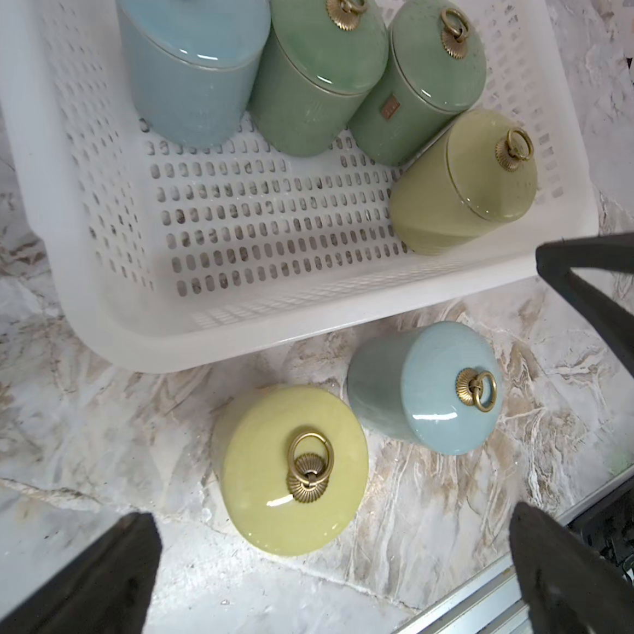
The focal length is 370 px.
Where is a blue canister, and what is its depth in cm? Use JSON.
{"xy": [426, 389], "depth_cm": 21.9}
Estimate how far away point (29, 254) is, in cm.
22.5
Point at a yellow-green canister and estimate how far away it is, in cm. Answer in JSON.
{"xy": [466, 188], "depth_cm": 24.6}
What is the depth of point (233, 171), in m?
0.277
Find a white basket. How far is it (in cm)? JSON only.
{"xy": [218, 252], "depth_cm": 26.4}
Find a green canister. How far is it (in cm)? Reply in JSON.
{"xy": [430, 86], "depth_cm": 24.6}
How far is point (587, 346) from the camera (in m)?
0.415
